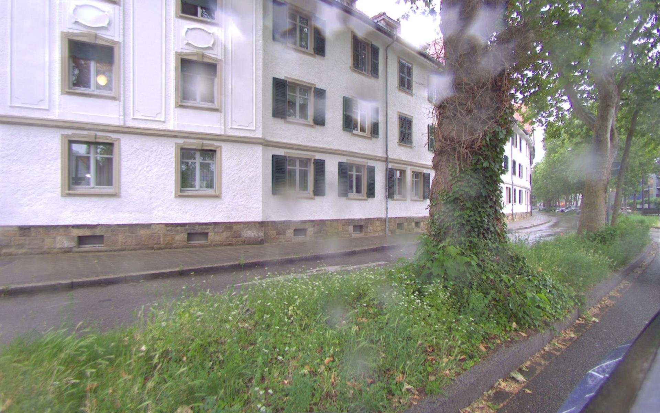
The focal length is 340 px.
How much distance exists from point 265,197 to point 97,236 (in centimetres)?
558

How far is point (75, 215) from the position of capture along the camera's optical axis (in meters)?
10.5

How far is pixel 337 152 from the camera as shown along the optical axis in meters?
15.3

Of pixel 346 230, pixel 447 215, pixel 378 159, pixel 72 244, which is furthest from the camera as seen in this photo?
pixel 378 159

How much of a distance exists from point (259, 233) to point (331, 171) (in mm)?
4397

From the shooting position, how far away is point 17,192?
9.90 meters

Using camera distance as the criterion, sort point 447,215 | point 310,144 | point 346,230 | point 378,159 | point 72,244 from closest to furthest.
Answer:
point 447,215, point 72,244, point 310,144, point 346,230, point 378,159

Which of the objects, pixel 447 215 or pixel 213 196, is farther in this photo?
pixel 213 196

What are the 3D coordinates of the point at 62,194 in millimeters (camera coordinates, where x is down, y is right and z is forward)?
(-216, -7964, 10308)

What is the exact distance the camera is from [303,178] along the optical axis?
1491 centimetres

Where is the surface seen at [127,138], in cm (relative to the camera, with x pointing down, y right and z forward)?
(-200, -638, 1101)

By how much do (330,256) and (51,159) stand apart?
893cm

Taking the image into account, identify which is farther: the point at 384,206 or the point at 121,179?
the point at 384,206

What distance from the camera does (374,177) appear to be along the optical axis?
55.7ft

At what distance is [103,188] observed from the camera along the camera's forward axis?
1092 cm

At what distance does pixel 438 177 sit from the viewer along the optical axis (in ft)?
16.7

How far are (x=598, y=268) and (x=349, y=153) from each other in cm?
1125

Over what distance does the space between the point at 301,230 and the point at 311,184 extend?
75.2 inches

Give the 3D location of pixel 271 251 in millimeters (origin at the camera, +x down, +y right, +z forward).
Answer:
(1510, -1731, 10901)

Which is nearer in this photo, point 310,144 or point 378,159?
point 310,144

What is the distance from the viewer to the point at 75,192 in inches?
410

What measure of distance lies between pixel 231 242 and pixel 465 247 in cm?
943

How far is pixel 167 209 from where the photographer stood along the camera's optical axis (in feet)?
37.8
